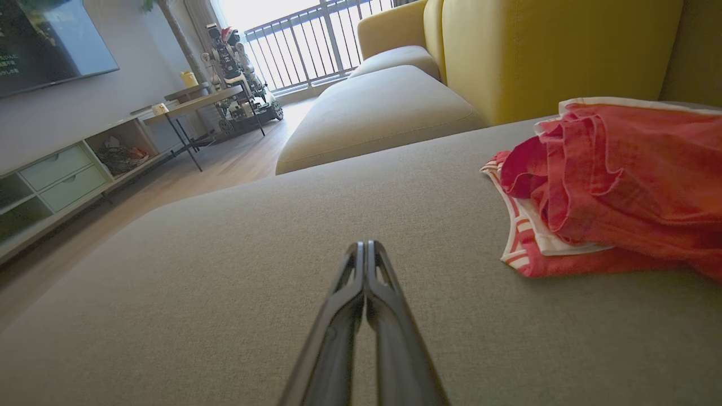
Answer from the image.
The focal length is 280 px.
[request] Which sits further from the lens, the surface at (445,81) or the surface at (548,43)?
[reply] The surface at (445,81), it's more distant.
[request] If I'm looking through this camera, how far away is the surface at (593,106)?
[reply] Depth: 23.2 centimetres.
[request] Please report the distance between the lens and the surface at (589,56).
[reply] Around 49.9 centimetres.
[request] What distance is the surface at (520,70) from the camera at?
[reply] About 55.1 centimetres from the camera.
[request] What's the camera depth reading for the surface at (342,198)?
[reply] 35.5 centimetres.
